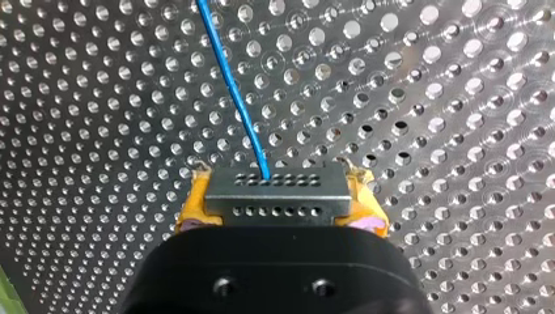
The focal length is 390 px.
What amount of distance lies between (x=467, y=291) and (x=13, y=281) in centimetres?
47.1

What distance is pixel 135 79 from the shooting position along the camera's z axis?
28.0 cm

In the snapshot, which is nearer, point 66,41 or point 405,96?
point 405,96

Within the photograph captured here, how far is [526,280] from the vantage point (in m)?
0.256

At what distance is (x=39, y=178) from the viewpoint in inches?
14.13

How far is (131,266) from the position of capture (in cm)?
37.1

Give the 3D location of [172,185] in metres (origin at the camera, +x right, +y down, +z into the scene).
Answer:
(-0.085, 0.014, 0.312)

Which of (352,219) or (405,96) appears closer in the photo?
(352,219)

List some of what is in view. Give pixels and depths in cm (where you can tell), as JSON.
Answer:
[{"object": "blue cable", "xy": [229, 84]}, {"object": "grey connector", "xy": [275, 190], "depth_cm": 11.2}]

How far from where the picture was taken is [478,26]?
7.91 inches

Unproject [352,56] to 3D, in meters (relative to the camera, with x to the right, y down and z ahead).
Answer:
(0.042, -0.064, 0.226)

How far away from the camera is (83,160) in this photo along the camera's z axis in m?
0.331

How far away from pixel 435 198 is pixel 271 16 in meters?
0.150

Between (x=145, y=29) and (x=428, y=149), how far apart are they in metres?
0.196

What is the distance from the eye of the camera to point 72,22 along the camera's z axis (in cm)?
27.7

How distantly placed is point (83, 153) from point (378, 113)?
0.241 metres

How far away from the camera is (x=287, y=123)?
25.9 cm

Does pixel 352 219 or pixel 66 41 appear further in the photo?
pixel 66 41
